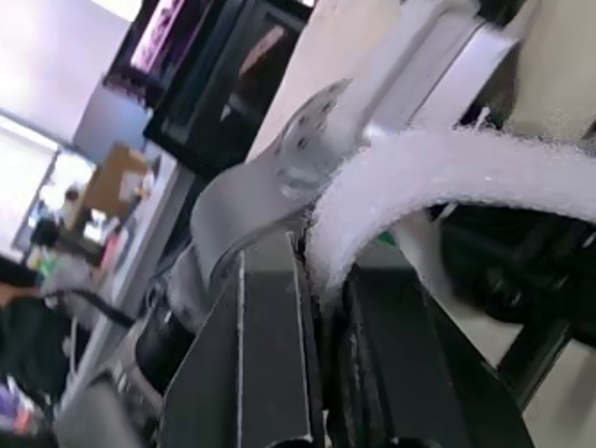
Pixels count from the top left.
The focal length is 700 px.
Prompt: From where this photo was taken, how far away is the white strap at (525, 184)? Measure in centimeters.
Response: 7.8 cm

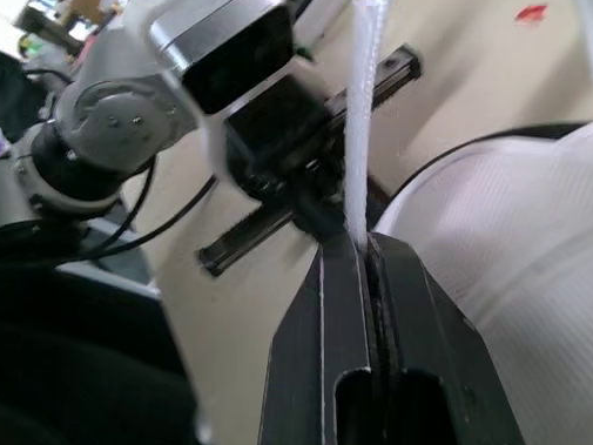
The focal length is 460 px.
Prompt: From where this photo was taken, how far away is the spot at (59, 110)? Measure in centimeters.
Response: 25.2 cm

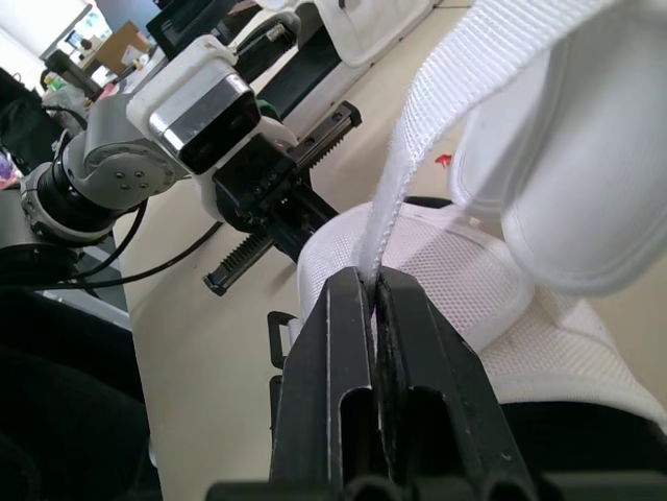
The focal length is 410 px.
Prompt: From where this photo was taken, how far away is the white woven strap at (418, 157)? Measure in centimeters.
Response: 7.7 cm

